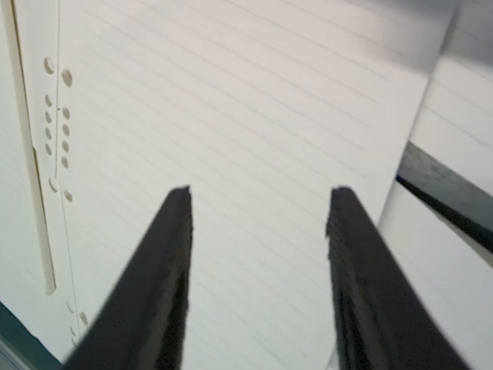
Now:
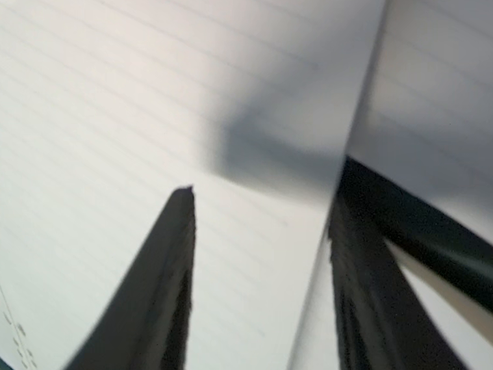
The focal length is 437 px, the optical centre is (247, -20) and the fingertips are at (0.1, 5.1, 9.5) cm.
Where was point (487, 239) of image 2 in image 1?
out of view
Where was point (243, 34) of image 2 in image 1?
[348, 30]
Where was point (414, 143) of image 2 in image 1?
[467, 139]
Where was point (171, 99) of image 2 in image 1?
[282, 79]
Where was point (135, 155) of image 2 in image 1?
[243, 126]
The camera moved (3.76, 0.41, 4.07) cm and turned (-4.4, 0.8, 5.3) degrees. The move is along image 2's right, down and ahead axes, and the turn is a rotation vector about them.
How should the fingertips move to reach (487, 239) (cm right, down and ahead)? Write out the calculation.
Match in image 1: out of view, so can't triangulate
Estimated depth ≈ 8.2 cm
Right of the camera ≈ 4.5 cm
Down from the camera ≈ 4.6 cm
Offset = (right, down, depth) - fingertips = (4.5, 4.6, 8.2) - (0.1, 5.1, 9.5) = (4.4, -0.5, -1.3) cm
Is that point where the fingertips would close? maybe
